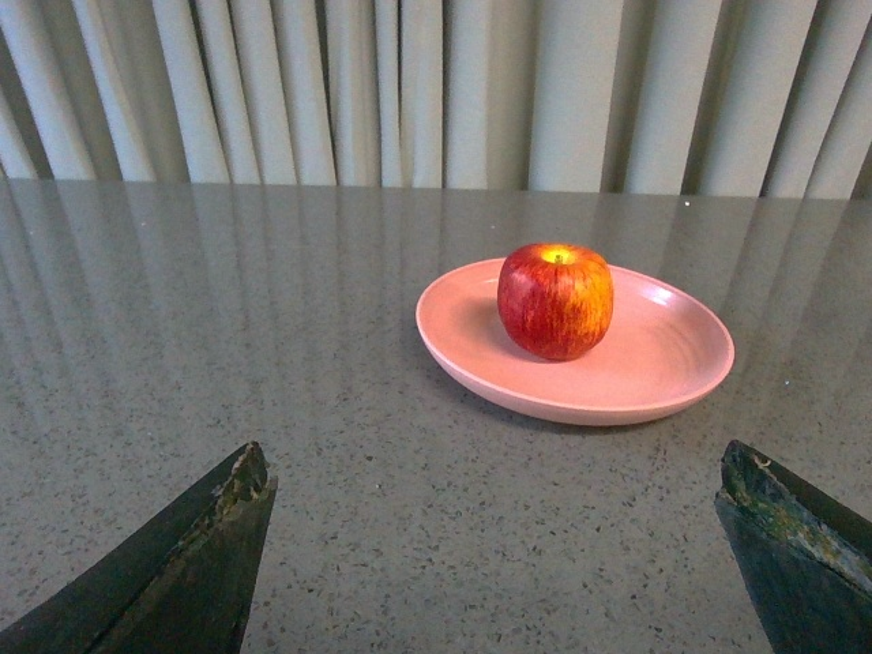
Is the gap between the fingertips and the apple smaller than 4.1 inches?
nope
From the wrist camera, does the plate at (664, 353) show up left or right of the gripper?
From what I can see, right.
How much does the wrist need to advance for the fingertips to be even with the plate (inches)?
Roughly 8.5 inches.
